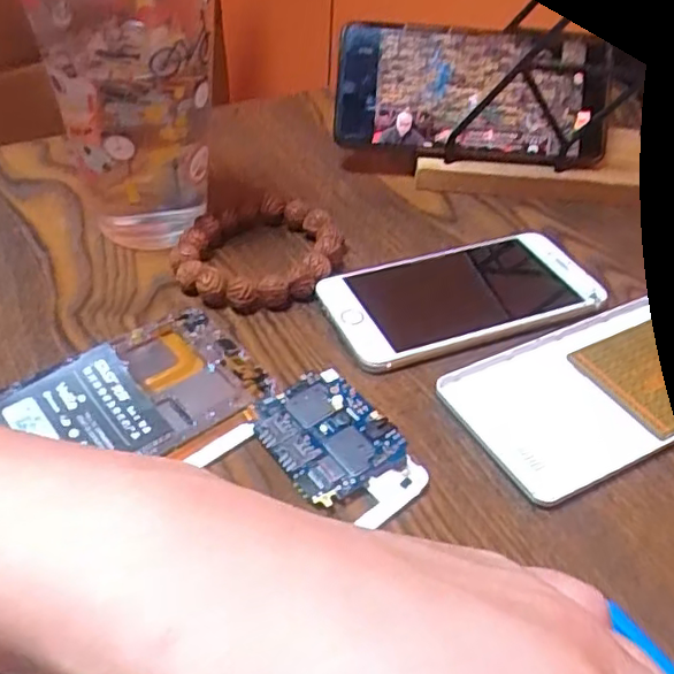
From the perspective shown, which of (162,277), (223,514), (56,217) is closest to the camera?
(223,514)

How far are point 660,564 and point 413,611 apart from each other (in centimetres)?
15.0

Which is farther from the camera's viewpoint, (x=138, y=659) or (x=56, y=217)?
(x=56, y=217)

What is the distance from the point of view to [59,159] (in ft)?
1.46

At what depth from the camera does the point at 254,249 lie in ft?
1.28

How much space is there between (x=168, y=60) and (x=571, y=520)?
0.828 feet

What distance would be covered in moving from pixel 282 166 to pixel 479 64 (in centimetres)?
13.5

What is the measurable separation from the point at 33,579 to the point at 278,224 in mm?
276

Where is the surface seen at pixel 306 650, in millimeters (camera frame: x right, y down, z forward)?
(-6, 59, 135)

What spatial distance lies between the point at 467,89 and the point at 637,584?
300 millimetres

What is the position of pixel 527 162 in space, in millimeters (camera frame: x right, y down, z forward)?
(116, -106, 437)

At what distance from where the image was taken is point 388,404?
0.999 ft

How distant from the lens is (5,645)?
0.500 feet

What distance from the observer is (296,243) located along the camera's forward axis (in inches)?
15.58

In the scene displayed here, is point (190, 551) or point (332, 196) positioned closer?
point (190, 551)

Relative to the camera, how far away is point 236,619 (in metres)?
0.14

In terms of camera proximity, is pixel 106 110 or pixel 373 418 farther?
pixel 106 110

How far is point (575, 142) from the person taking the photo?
425 millimetres

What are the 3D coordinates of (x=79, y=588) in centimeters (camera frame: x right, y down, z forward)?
(-5.1, 5.0, 14.3)

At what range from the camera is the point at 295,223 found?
0.39 m

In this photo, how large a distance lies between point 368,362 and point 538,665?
193 millimetres

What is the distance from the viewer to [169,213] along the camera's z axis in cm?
39.1

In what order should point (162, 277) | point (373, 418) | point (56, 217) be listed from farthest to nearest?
point (56, 217), point (162, 277), point (373, 418)
